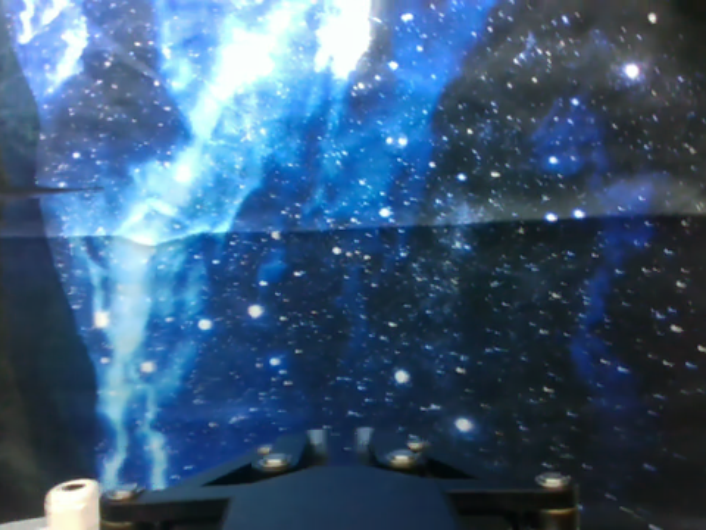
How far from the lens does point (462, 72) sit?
1.491ft

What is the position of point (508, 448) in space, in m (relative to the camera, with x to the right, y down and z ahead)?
(0.107, 0.127, 0.462)

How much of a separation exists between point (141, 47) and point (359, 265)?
8.67 inches

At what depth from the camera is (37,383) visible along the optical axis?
1.626ft

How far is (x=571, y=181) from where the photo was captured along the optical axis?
1.475 ft

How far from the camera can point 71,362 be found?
49.1 centimetres

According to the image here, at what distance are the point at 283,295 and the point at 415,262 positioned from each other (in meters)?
0.097

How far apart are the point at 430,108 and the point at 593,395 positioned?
22.5 centimetres

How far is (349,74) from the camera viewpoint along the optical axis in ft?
1.519

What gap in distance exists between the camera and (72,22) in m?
0.479

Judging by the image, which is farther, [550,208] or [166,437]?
[166,437]

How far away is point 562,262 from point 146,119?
0.311m

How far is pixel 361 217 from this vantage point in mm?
465

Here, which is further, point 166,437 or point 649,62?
point 166,437

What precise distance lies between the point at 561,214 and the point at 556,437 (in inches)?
6.02

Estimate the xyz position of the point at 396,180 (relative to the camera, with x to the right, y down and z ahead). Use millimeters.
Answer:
(30, -59, 462)

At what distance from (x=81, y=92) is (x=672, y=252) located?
429mm

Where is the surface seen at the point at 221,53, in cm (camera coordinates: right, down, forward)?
(-9.3, -14.9, 46.8)

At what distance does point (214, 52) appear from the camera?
46.9 centimetres

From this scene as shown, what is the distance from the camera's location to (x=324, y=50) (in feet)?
1.518

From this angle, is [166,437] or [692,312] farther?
[166,437]
